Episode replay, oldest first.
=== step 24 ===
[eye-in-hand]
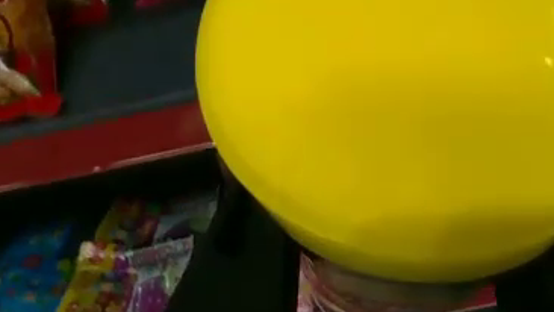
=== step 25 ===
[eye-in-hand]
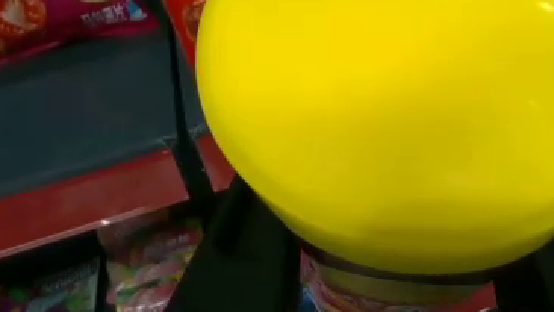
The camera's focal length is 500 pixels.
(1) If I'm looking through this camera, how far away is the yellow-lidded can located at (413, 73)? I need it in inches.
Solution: 2.6
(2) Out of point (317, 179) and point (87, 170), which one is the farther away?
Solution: point (87, 170)
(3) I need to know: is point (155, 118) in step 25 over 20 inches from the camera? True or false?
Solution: false
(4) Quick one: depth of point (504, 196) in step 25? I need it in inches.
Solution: 2.5
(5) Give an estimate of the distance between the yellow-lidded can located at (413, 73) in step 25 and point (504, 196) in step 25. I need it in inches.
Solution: 0.8
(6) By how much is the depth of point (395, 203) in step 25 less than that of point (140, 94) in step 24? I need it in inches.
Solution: 13.3
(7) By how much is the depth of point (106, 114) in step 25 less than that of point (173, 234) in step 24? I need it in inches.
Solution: 16.0
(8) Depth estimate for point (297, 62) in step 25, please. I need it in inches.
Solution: 2.7
